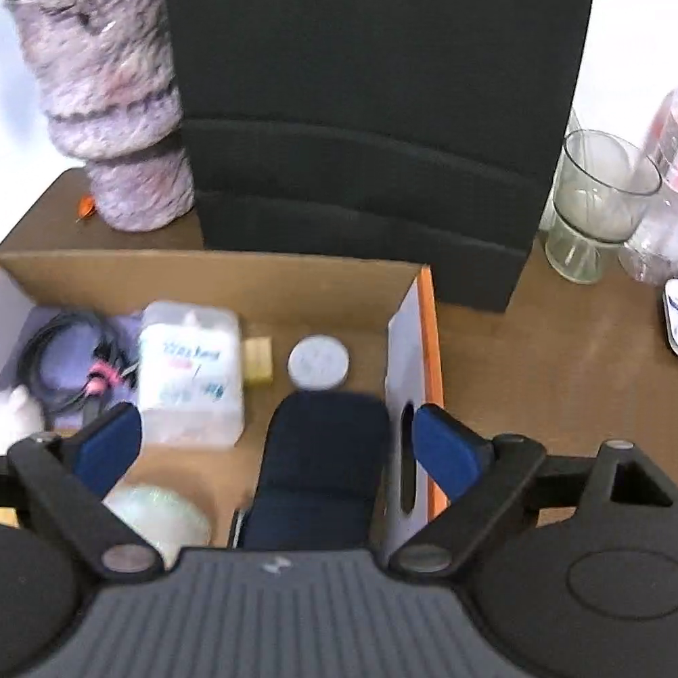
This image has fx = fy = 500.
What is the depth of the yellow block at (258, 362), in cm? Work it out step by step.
Physical size ≈ 3.6 cm
Edges: (258, 336), (258, 386)
Apparent size = 386 - 336 = 50 px
Depth = focal length × physical size / apparent size = 500 × 3.6 / 50 = 36.0 cm
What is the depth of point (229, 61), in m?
0.300
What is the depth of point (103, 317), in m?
0.376
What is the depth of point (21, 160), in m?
0.621
